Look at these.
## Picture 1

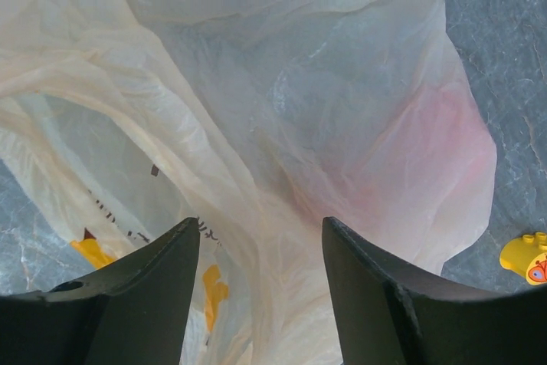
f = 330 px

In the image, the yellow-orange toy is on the right.
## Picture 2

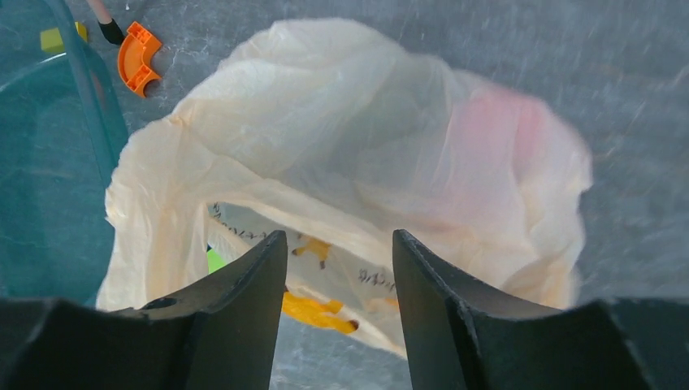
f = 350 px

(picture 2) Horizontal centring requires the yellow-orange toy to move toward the right.
